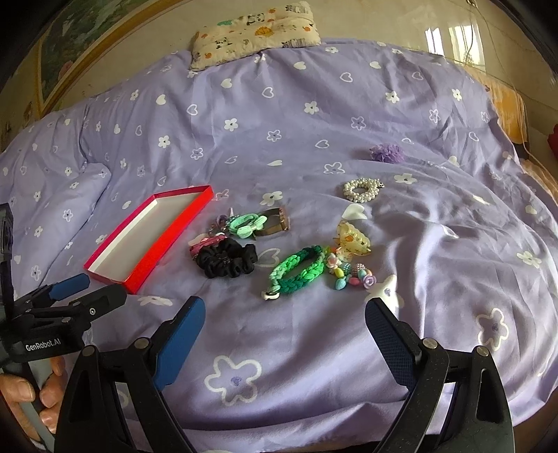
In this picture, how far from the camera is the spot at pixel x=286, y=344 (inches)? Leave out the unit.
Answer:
6.0
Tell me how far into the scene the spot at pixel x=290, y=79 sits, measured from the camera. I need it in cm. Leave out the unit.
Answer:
51.9
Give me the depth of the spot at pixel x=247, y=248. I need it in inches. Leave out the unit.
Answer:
9.2
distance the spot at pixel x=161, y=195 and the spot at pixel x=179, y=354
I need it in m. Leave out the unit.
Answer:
0.537
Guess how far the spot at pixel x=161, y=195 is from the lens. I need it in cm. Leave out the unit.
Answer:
50.2
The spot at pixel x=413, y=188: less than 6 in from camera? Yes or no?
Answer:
no
